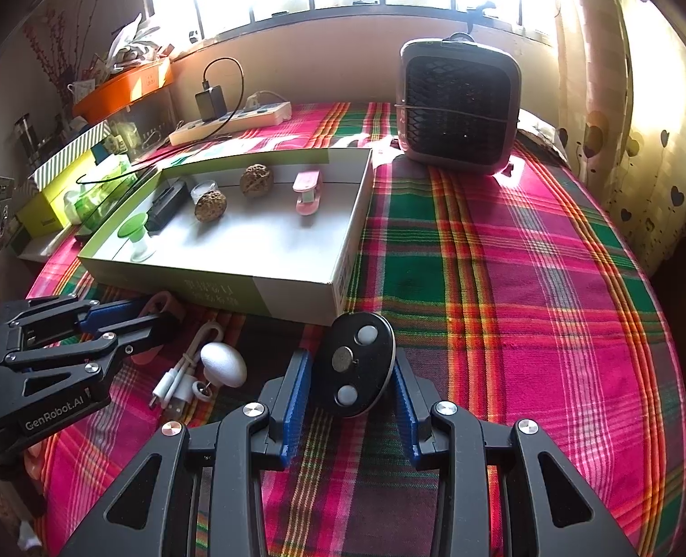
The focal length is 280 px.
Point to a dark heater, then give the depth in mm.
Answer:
(459,101), 189 mm

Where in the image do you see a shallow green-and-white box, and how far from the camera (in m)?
(222,284), 0.133 m

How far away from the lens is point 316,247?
0.184m

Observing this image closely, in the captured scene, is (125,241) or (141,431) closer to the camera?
(141,431)

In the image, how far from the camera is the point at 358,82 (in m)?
0.458

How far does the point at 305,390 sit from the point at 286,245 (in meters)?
0.113

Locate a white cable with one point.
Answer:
(183, 372)

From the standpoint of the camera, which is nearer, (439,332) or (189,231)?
(439,332)

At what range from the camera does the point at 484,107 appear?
7.20 inches

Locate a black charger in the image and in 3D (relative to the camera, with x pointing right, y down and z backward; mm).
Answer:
[210,103], at (-245, -325, -395)

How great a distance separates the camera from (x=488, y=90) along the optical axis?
17.1 cm

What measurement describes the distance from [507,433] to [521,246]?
152 millimetres

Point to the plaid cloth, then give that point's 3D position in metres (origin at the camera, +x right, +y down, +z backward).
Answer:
[529, 277], at (0.122, -0.001, -0.154)

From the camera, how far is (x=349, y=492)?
8.9cm

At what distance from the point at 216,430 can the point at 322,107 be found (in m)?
0.537

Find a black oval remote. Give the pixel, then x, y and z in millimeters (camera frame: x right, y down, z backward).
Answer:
(355, 363), at (5, 33, -103)

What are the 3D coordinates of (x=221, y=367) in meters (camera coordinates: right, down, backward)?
(-0.054, 0.039, -0.110)

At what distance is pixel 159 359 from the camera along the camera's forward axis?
13.7 centimetres

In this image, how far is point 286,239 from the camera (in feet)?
0.630

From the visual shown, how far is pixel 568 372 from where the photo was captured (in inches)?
4.27

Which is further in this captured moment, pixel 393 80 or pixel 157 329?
pixel 393 80

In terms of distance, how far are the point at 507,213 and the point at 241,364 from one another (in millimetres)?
224

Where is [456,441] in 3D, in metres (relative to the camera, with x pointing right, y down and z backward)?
(0.031, 0.044, -0.061)
